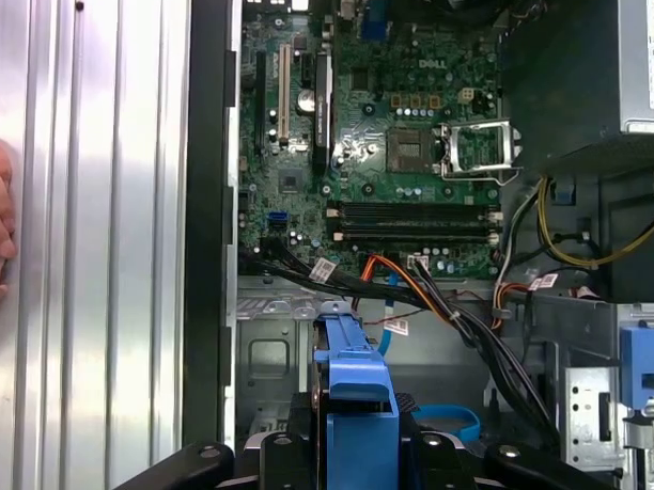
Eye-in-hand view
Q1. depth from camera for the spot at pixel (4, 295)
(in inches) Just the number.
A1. 14.9

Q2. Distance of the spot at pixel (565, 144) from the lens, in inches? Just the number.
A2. 12.4

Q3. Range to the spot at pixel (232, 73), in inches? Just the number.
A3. 9.2

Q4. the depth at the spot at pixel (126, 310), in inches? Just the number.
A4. 15.2

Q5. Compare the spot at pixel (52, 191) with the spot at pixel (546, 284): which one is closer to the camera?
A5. spot at pixel (546, 284)

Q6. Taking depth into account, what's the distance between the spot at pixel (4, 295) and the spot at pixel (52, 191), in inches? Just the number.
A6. 4.1

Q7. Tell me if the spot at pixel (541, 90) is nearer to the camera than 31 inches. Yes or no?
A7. yes

